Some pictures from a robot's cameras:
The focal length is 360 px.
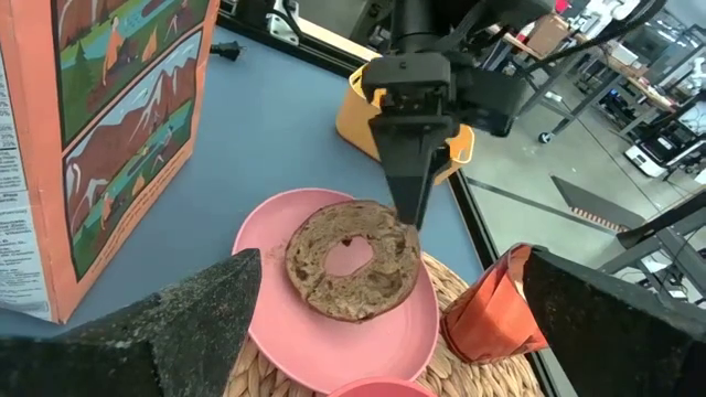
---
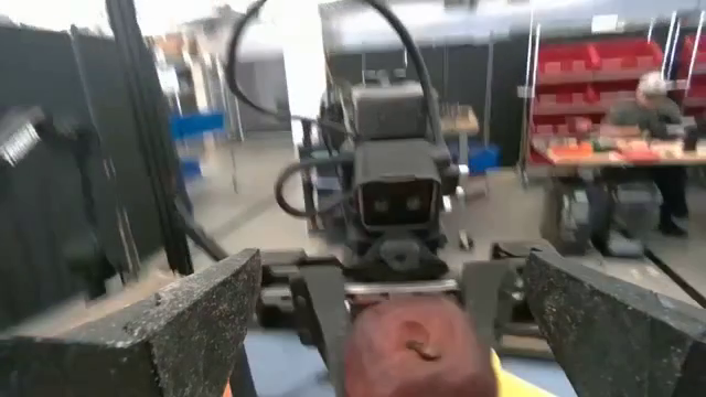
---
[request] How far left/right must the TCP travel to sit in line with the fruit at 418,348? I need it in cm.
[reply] Seen from the wrist camera, the fruit at 418,348 is offset from the fingertips by 1.4 cm to the right.
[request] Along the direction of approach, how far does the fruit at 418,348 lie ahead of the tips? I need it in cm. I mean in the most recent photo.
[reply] The along-axis distance from the fingertips to the fruit at 418,348 works out to 0.9 cm.
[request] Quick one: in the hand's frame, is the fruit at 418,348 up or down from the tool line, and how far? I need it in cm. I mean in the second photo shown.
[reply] Relative to where the jaws point in the wrist view, the fruit at 418,348 is 4.3 cm down.
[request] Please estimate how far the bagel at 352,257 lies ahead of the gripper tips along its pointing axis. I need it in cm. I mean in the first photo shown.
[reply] The remaining forward travel before the fingers are even with the bagel at 352,257 is 18.4 cm.
